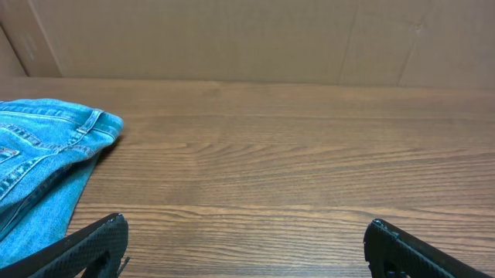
### If this photo were rotated a quarter turn clockwise, which part would the cloth at (x=57, y=132) end up in, bottom or top? Return JSON.
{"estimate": "top"}

### Which half of the picture (left or right) would you mask so that the part of the cloth at (x=57, y=132) disappears? Return JSON.
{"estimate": "left"}

